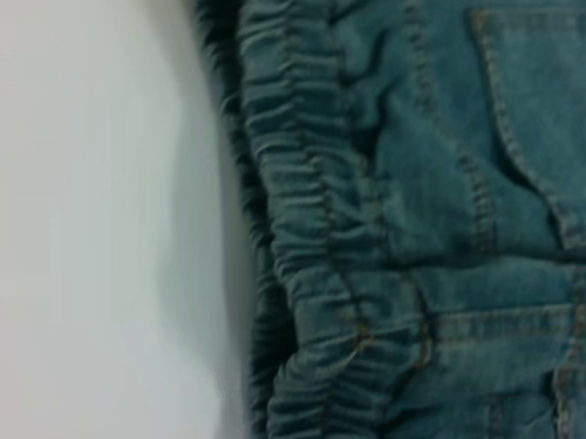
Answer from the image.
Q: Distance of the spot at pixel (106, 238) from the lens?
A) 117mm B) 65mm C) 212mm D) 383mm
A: C
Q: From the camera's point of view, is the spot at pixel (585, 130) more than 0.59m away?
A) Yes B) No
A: B
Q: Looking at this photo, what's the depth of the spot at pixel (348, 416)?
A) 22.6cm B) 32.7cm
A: A
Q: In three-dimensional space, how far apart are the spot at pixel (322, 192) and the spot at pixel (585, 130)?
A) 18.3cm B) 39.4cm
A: A
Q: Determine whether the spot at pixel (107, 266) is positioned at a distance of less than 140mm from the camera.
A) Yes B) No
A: B
